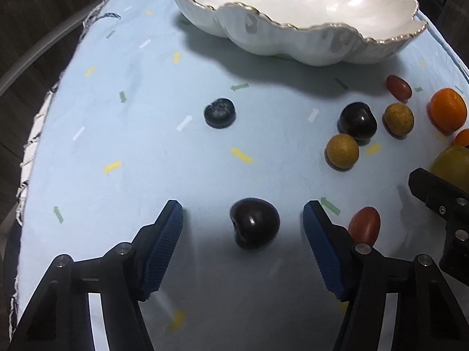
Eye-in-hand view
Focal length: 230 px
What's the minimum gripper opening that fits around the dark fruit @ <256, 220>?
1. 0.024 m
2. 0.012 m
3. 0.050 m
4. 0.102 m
1
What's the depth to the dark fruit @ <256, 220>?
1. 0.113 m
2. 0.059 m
1
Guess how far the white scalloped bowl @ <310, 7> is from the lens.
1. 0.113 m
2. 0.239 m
2
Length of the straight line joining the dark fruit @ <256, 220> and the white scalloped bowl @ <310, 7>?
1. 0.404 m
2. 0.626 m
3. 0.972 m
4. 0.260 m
4
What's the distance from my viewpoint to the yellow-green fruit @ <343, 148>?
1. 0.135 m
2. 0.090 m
1
